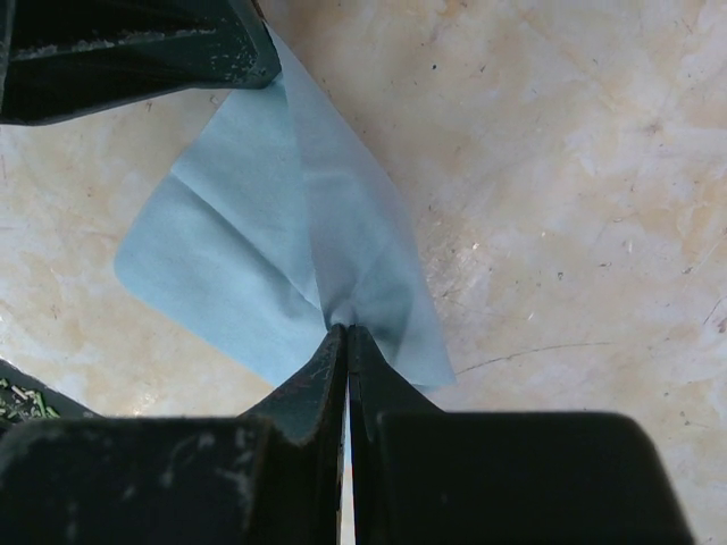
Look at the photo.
The distance between the camera and point 498,119 comes out to 156 mm.
Point 683,352 sits 180 mm from the camera.
A straight line from point 498,119 to point 437,301 would be 70 mm long.
